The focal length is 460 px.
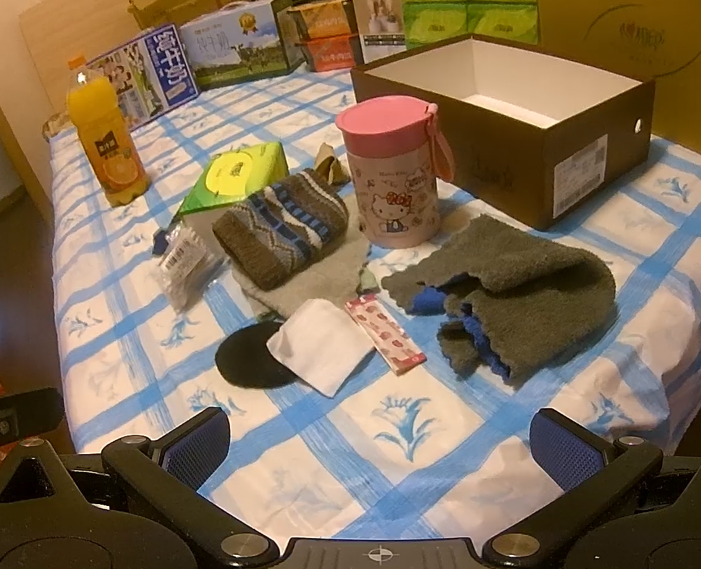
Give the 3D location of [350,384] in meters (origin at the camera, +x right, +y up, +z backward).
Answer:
(0.000, -0.082, -0.373)

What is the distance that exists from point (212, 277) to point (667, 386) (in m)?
0.483

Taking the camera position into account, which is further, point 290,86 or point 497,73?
point 290,86

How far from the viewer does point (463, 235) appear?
0.442 metres

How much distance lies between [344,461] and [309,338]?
113 millimetres

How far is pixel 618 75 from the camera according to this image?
0.493 metres

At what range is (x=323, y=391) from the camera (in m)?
0.370

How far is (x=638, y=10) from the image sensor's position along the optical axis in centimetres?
46.2

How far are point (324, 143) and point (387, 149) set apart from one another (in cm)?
26.6

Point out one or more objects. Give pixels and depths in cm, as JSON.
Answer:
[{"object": "striped knit hat", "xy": [282, 227], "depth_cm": 46.3}, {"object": "white folded cloth", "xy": [322, 347], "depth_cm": 38.9}, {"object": "light grey cloth", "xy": [319, 273], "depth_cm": 45.2}, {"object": "open brown box", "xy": [505, 122], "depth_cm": 41.3}, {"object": "pink Hello Kitty cup", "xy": [394, 171], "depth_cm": 43.0}]

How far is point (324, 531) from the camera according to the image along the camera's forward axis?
0.931 feet

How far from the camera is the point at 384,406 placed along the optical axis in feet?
1.155

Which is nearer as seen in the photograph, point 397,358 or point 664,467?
point 664,467

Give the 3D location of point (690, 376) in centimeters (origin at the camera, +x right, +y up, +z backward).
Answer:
(32.1, -8.5, -34.6)

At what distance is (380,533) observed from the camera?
277 millimetres

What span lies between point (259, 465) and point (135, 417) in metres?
0.146

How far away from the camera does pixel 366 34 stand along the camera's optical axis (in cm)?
89.5

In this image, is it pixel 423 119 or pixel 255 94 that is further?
pixel 255 94
